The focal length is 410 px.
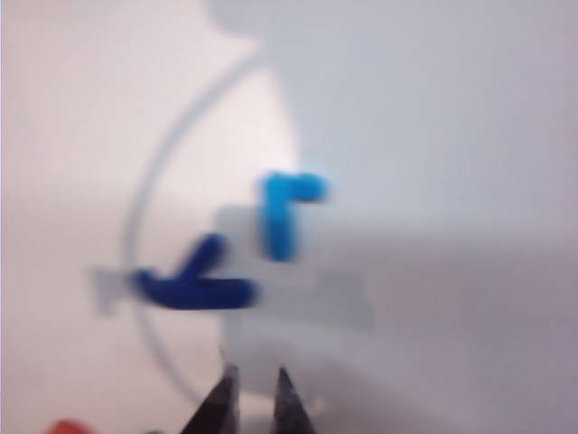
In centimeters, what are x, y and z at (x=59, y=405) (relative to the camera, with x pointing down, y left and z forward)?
(7.4, 9.2, 16.1)

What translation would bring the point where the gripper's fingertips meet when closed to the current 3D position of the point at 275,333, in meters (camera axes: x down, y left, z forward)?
(-0.001, -0.003, 0.030)

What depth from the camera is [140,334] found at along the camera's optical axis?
139mm

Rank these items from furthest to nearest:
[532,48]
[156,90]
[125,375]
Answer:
[125,375]
[156,90]
[532,48]

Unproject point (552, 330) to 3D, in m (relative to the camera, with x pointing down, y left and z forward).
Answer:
(0.029, -0.066, 0.105)

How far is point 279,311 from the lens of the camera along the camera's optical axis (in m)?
0.123

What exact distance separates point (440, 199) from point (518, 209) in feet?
0.058

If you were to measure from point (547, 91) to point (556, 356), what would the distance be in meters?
0.067

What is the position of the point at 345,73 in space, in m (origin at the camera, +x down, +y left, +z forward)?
(-0.033, -0.012, 0.096)

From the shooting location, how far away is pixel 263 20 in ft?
0.314

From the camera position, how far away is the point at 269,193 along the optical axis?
0.355ft

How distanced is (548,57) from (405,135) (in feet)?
0.106

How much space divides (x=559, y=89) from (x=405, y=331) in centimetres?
7.0

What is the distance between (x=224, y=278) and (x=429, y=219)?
0.061 metres

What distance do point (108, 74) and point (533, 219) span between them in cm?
11.3

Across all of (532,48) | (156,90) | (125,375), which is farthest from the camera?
(125,375)

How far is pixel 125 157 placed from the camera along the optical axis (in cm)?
11.7

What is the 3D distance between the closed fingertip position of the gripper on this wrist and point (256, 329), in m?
0.031

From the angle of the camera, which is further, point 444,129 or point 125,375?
point 125,375

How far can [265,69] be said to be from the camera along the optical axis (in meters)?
0.100

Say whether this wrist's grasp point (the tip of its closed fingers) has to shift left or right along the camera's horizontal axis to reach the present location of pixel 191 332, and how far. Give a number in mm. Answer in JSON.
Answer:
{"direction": "left", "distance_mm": 24}

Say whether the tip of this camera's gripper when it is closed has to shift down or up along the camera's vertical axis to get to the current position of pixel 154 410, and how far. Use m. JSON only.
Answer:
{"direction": "down", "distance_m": 0.033}

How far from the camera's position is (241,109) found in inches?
4.12

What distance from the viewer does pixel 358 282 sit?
0.114m

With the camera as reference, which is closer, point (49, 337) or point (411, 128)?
point (411, 128)

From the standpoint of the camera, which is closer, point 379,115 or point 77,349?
point 379,115

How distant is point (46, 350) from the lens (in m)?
0.152
